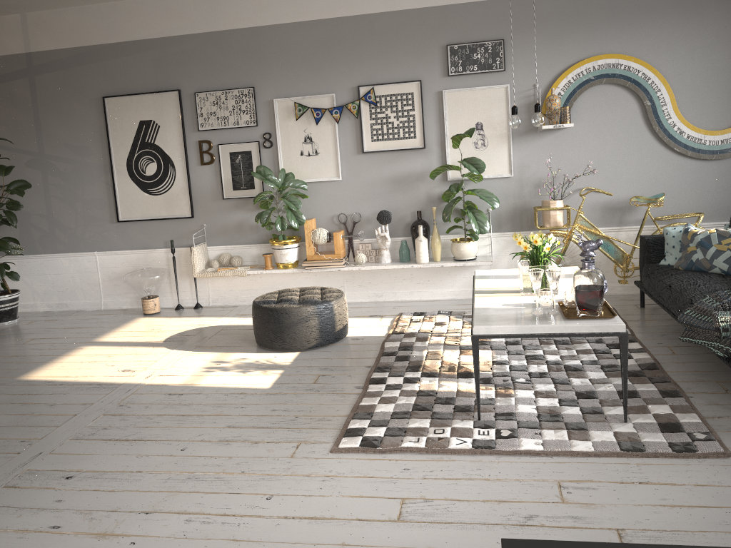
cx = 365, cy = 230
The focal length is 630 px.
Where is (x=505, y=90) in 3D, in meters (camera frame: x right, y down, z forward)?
(1.22, -1.22, 5.50)

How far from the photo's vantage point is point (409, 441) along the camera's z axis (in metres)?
2.98

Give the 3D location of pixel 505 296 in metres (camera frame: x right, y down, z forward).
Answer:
(0.81, 0.38, 3.66)

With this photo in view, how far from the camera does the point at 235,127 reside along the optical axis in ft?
19.6

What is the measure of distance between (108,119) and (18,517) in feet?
14.4

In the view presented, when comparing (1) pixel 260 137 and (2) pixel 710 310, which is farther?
(1) pixel 260 137

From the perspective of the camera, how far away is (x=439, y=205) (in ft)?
18.9

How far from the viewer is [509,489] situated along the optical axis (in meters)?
2.55

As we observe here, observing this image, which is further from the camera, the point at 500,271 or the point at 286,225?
the point at 286,225

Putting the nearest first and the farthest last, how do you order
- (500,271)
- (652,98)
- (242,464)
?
(242,464) → (500,271) → (652,98)

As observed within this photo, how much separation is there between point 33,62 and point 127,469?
15.9 feet

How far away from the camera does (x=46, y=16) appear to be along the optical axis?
20.3ft

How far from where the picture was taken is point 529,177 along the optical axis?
5585 millimetres

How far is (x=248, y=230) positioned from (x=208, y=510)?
3.76 meters

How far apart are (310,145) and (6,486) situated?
3745mm

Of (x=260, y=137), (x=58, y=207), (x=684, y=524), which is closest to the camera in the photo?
(x=684, y=524)

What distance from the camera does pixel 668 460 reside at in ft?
8.82

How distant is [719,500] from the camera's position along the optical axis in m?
2.38

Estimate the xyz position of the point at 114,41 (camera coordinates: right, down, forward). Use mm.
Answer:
(-2421, -1833, 6094)

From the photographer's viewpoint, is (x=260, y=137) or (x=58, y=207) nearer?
(x=260, y=137)

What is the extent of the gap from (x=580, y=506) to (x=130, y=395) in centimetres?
275

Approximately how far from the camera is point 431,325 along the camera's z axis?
495cm

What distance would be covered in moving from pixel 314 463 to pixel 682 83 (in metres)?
4.39
